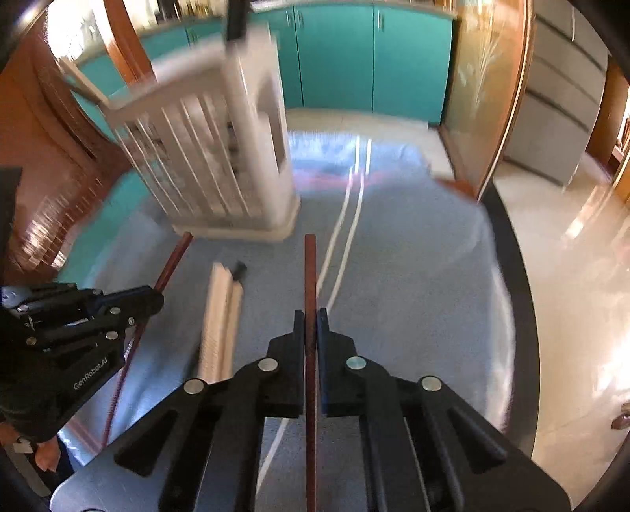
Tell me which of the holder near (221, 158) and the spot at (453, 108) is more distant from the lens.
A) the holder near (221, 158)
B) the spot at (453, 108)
B
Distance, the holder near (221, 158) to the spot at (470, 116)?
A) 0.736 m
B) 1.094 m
B
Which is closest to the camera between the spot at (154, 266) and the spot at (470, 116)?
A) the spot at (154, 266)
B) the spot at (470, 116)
A
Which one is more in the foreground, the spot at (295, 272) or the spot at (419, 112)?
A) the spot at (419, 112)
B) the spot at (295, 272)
B
